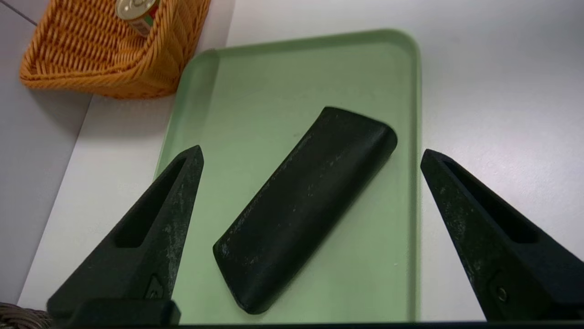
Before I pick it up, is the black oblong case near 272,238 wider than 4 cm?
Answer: yes
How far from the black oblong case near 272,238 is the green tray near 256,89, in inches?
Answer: I'd say 6.9 in.
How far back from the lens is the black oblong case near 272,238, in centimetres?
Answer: The camera is 23.0 cm from the black oblong case near 272,238.
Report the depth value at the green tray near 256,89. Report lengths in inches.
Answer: I'd say 13.0 in.
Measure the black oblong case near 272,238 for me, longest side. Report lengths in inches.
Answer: I'd put the black oblong case near 272,238 at 6.9 in.
